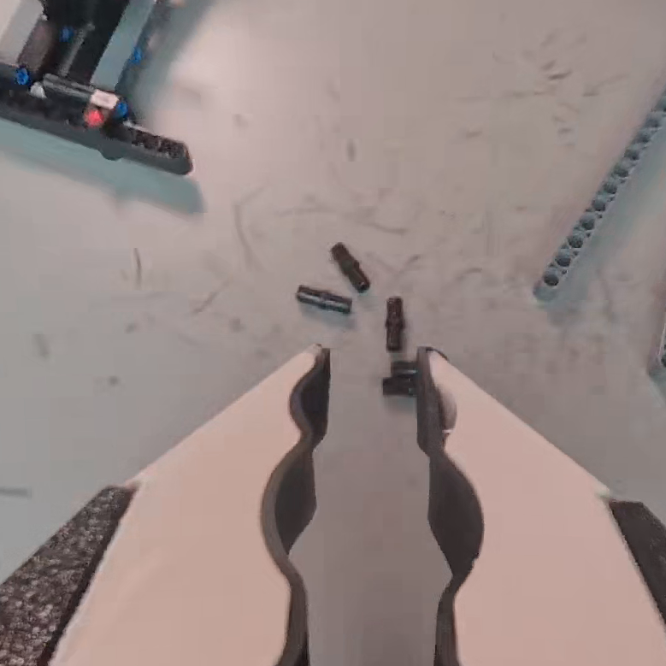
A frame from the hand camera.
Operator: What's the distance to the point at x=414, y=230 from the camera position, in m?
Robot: 0.222 m
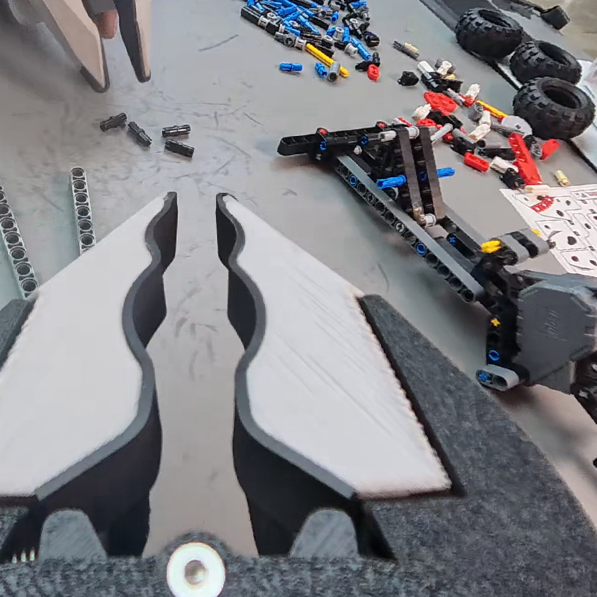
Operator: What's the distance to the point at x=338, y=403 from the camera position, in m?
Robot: 0.079 m
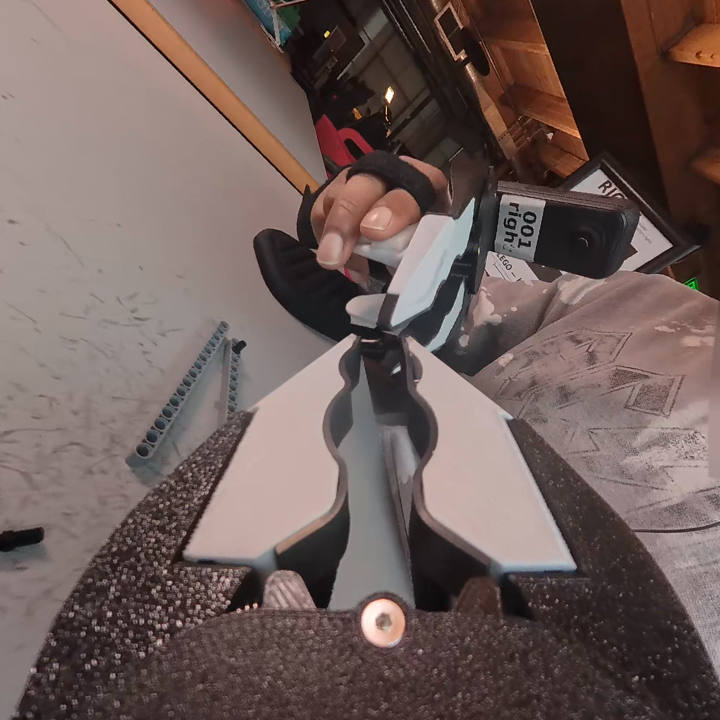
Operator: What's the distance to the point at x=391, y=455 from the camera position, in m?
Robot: 0.324 m
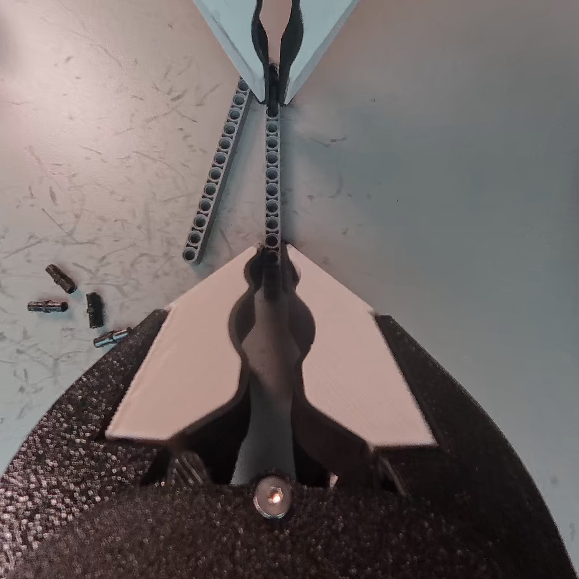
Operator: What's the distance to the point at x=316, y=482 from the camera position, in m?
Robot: 0.139 m
